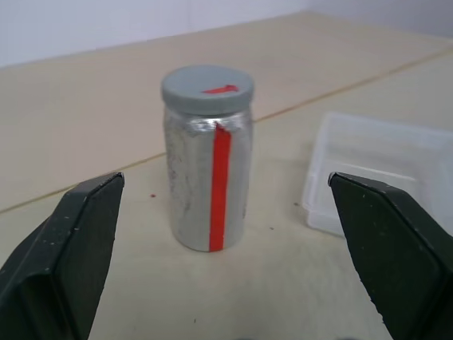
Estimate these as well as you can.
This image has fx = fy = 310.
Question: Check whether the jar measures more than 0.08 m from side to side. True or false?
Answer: false

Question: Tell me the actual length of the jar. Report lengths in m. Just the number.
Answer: 0.118

